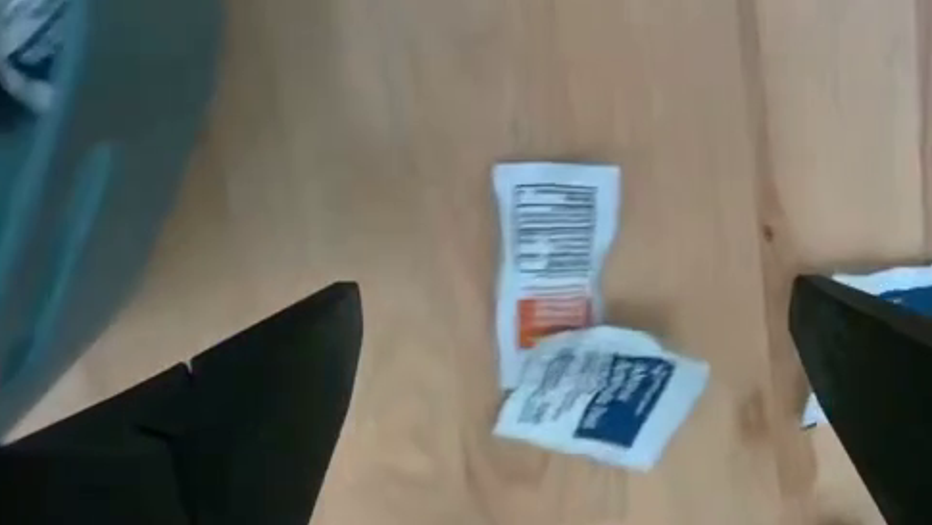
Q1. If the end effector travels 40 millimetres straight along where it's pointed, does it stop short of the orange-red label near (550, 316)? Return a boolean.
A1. True

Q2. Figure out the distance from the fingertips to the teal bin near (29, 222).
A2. Roughly 8.2 centimetres

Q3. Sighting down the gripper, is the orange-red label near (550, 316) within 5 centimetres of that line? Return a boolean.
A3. True

